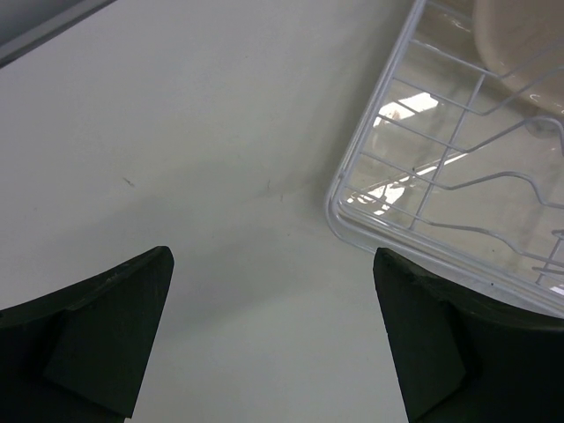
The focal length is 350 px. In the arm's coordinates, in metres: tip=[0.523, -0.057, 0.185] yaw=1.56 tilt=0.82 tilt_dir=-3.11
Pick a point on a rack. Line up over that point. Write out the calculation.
Rack: at (398, 159)
Spot straight below the gripper: (288, 221)
Gap right in the image: about 0.096 m
Gap up in the image: about 0.056 m
Image right, in the arm's axes = (cos(yaw), sin(yaw)) = (cos(1.56), sin(1.56)) = (0.011, 1.000)
Image up, in the arm's axes = (-sin(yaw), cos(yaw)) = (-1.000, 0.011)
Move = gap right * image right + gap up * image up = 0.096 * (0.011, 1.000) + 0.056 * (-1.000, 0.011) = (-0.055, 0.097) m
Target = tip + move = (0.523, -0.057) + (-0.055, 0.097) = (0.468, 0.040) m
Length of the move = sqrt((-0.055)^2 + 0.097^2) = 0.112 m
Lined up to begin with (within 0.02 m)? 0.112 >= 0.02, so no
